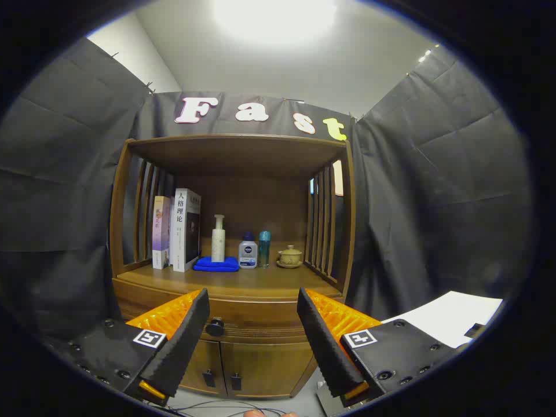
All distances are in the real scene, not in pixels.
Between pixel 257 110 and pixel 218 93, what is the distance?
355mm

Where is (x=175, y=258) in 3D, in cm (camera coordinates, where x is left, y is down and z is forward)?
(27.9, 15.8, 45.2)

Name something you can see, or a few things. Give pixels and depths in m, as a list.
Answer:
- lidded cup (290, 256): 0.606 m
- white pump bottle (218, 238): 0.576 m
- small white bottle (248, 252): 0.577 m
- brown wooden cabinet (236, 347): 0.297 m
- round dark knob (215, 327): 0.275 m
- blue cloth (216, 264): 0.513 m

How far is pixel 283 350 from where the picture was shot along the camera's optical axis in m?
0.31

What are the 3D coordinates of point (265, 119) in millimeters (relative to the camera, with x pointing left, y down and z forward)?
(71, -715, 1193)

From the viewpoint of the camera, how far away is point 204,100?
109.0 cm

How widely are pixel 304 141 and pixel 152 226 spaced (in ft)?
1.66

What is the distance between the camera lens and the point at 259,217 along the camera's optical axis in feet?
2.35

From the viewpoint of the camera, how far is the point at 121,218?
0.35 m

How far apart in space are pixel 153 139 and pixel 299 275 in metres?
0.58

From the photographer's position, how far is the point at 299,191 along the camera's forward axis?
0.75m

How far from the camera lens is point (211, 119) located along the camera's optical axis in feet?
3.56

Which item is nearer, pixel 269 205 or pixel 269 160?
pixel 269 160

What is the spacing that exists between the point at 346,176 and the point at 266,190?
383 millimetres

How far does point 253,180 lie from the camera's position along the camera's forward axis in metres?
0.73

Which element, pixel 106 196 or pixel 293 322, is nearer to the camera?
pixel 293 322

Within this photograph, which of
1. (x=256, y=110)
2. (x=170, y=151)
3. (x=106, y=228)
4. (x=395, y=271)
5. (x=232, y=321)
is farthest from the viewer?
(x=256, y=110)

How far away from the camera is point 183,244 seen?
462mm
